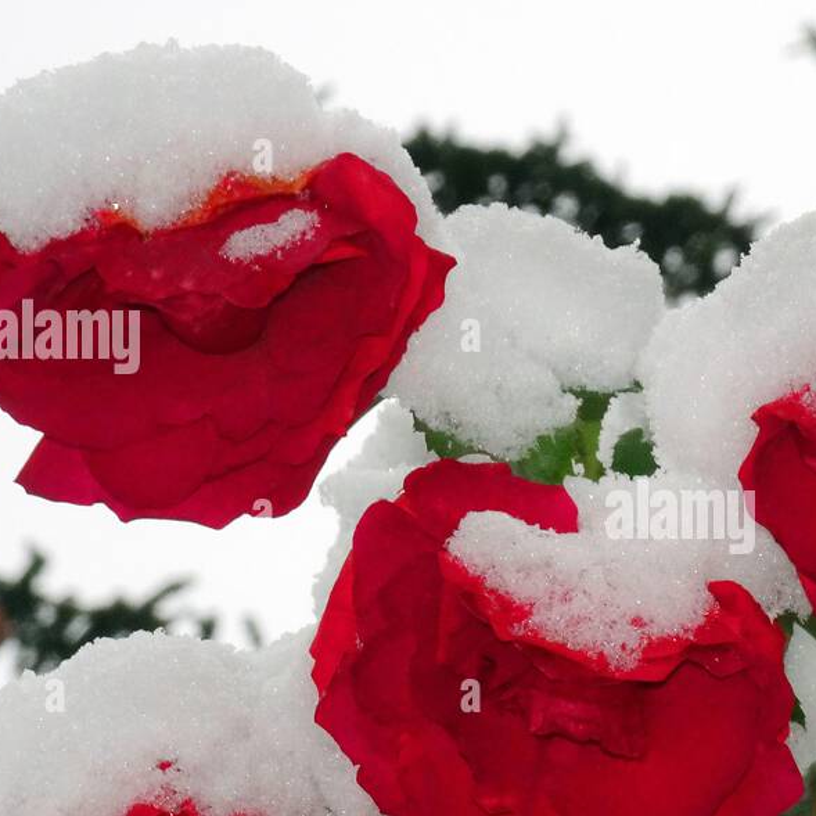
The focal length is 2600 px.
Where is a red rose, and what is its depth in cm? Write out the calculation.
Location: (201, 342)
Endpoints: (0, 405), (450, 261)
Size in pixels = √((450 - 0)² + (405 - 261)²) = 472 px
True size ≈ 7.7 cm
Depth = focal length × true size / size in pixels = 2600 × 7.7 / 472 = 42.4 cm
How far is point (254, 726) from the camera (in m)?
0.461
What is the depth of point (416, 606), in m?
0.405
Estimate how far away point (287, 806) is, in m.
0.453
